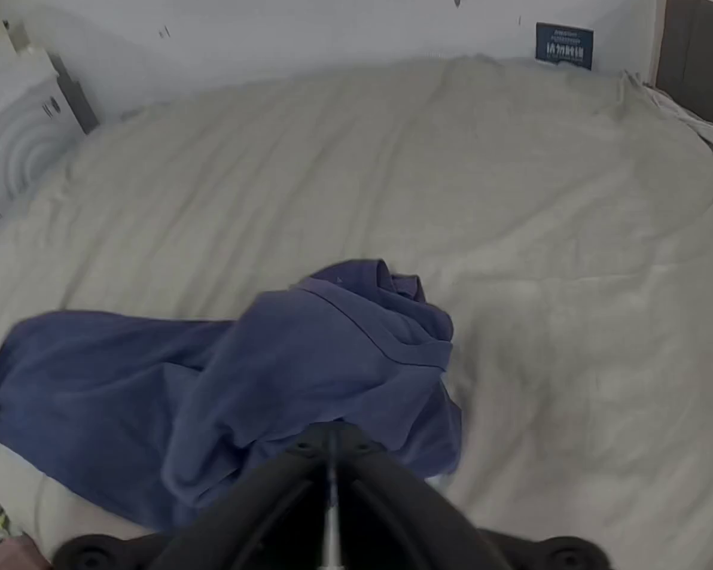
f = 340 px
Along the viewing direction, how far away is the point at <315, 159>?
46.7 centimeters
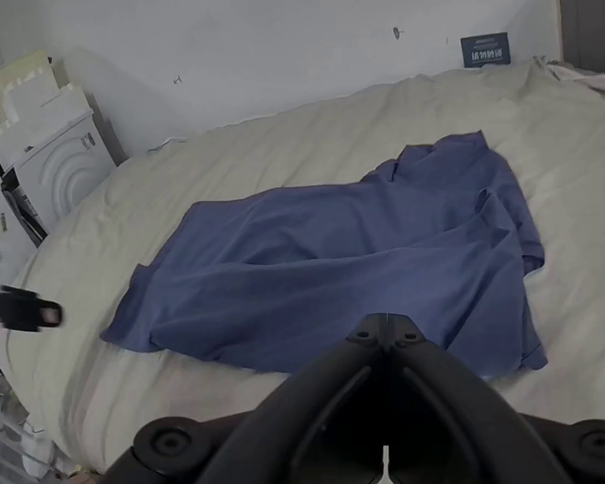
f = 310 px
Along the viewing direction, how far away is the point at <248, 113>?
124.1 centimeters
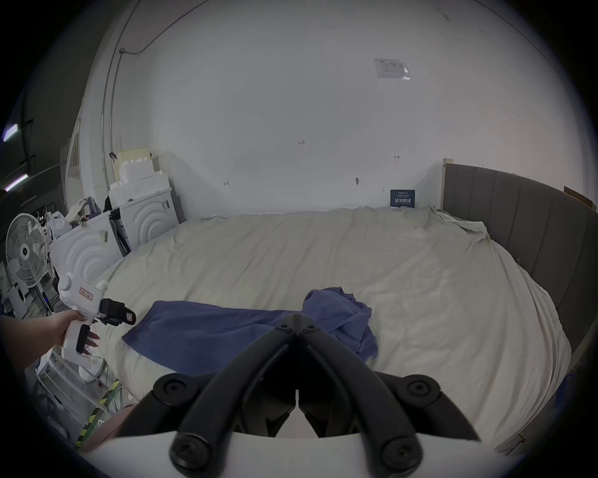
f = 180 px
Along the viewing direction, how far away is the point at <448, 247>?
47.6 centimeters
